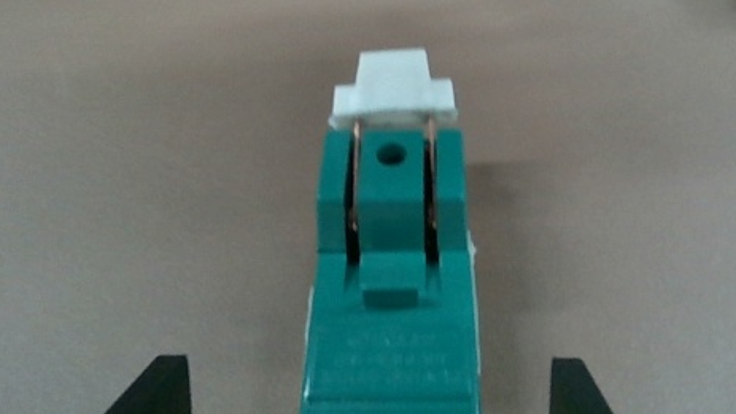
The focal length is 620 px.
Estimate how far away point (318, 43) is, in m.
0.289
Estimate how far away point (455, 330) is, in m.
0.155
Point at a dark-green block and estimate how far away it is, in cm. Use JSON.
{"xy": [390, 376], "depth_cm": 14.8}
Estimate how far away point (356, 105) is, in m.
0.186
